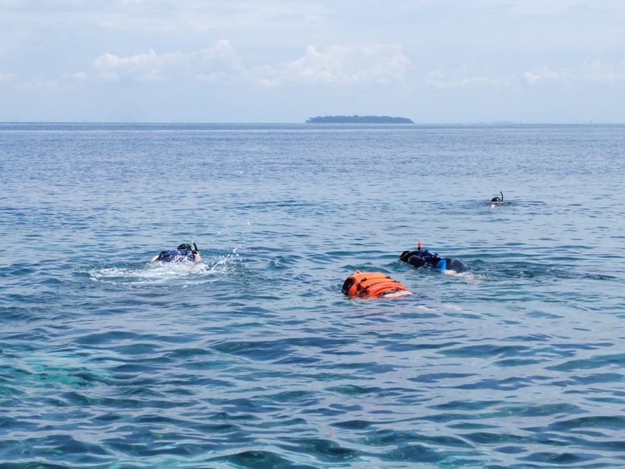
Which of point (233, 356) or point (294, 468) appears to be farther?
point (233, 356)

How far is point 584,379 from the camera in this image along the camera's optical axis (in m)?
14.0

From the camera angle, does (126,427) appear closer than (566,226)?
Yes

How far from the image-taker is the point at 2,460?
1075 centimetres

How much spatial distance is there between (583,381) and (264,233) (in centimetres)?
2039

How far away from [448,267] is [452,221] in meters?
13.5

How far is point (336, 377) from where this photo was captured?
46.1 feet

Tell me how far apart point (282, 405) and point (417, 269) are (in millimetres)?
11809

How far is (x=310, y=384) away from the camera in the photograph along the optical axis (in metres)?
13.7

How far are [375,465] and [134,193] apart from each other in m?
42.1

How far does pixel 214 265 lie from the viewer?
25.0 m

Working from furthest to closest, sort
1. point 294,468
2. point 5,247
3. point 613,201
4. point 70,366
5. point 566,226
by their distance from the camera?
1. point 613,201
2. point 566,226
3. point 5,247
4. point 70,366
5. point 294,468

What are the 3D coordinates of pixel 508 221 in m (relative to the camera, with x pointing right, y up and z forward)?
(9.38, 0.61, 35.65)

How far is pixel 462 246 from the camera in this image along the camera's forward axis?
95.0 feet

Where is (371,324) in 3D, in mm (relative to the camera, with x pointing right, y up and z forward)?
(1402, -2137, 17670)

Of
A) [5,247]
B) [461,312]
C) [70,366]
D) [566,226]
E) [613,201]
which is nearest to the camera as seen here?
[70,366]

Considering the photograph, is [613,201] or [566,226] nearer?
[566,226]

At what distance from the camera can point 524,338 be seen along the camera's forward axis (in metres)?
16.6

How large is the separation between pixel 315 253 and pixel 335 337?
11.2 meters

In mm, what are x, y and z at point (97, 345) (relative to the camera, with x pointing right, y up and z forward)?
(-4648, -2400, 16021)

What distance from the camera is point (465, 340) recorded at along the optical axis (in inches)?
649

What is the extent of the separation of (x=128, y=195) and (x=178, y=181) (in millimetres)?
11765

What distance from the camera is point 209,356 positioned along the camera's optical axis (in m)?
15.4
